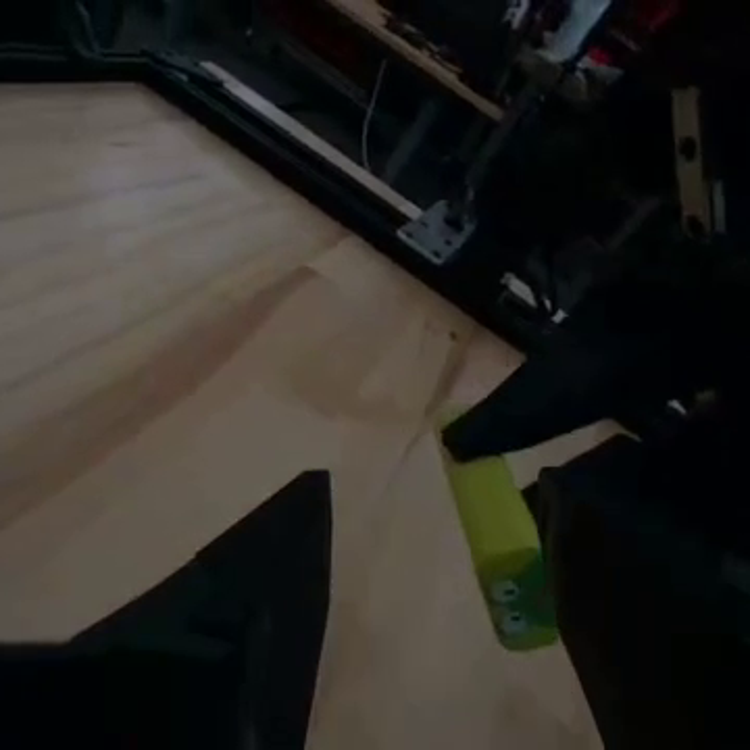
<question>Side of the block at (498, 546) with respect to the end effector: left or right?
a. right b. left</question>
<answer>a. right</answer>
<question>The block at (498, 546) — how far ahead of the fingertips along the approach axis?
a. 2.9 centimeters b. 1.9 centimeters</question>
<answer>b. 1.9 centimeters</answer>
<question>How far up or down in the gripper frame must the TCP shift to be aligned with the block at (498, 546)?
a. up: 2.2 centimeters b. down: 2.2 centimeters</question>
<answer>b. down: 2.2 centimeters</answer>
